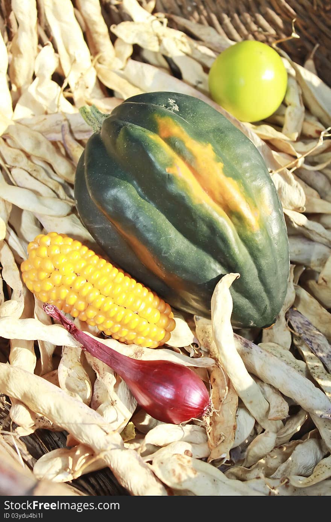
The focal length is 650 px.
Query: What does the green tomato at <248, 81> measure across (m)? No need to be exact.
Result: 0.06 m
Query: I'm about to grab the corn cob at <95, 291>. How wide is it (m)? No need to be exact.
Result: 0.04 m
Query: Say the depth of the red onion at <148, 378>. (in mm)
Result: 363 mm
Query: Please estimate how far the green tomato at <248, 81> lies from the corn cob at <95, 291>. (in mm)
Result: 189 mm
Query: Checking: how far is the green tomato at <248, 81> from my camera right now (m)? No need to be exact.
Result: 0.45 m
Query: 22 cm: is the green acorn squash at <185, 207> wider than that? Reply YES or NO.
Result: NO
